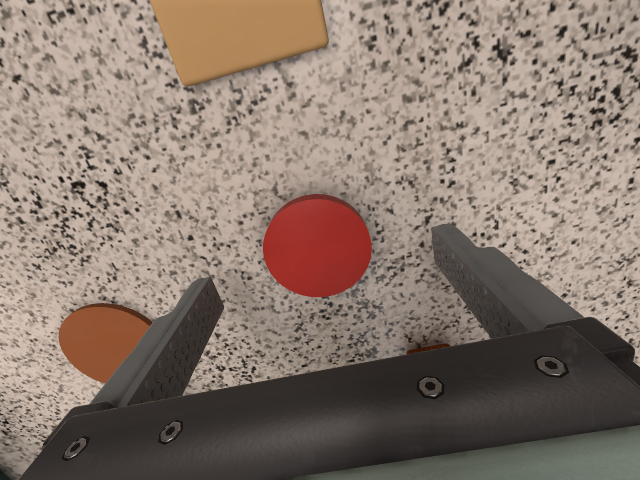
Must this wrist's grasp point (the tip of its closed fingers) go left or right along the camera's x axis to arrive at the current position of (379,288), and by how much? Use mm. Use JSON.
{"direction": "right", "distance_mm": 36}

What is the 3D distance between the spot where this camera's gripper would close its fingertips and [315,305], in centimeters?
4.9

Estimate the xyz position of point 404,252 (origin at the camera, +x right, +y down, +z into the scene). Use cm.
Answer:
(5.0, 0.7, 17.7)

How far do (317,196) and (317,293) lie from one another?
0.057m

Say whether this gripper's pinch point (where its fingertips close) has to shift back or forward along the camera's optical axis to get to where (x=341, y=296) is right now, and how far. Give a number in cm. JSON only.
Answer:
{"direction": "forward", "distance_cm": 3.8}

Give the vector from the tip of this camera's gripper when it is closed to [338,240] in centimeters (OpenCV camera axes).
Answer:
(0.9, -1.5, 0.9)

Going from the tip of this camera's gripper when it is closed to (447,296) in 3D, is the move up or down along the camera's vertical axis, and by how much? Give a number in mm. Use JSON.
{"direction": "down", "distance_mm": 21}

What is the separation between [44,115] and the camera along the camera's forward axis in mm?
147

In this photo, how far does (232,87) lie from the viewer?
0.467 ft

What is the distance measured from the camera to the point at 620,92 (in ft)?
0.469

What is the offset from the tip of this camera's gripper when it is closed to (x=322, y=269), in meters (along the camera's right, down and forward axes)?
(0.001, 0.002, 0.016)

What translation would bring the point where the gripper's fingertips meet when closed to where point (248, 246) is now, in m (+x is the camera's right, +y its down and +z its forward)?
(-0.043, -0.011, 0.024)

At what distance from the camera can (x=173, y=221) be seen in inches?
6.67

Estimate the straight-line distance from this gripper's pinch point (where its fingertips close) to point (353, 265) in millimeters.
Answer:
24

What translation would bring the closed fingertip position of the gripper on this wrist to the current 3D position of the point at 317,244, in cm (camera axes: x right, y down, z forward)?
(-0.2, -1.2, 1.0)

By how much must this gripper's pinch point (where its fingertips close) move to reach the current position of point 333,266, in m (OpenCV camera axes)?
(0.007, 0.000, 0.016)

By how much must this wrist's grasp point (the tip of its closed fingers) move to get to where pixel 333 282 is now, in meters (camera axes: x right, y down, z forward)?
(0.007, 0.009, 0.020)

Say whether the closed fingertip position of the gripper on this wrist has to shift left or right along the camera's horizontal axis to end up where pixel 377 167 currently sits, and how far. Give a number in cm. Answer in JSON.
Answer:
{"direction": "right", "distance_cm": 2.9}

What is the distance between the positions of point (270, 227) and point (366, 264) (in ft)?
0.187

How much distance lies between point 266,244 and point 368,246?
0.056 meters
